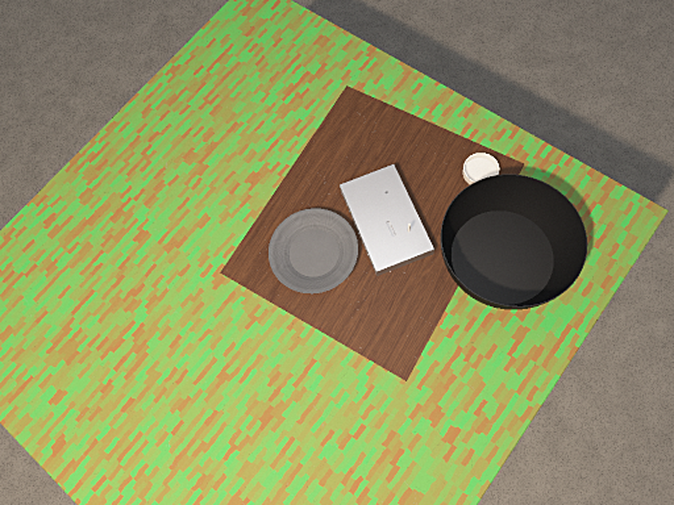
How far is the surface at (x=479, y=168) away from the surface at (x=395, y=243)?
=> around 229 millimetres
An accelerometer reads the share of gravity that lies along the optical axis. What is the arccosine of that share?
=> around 20 degrees
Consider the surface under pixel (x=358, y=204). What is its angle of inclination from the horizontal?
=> around 0 degrees
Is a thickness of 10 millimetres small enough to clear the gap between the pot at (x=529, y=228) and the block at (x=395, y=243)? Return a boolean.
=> true
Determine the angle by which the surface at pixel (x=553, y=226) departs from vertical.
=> around 22 degrees
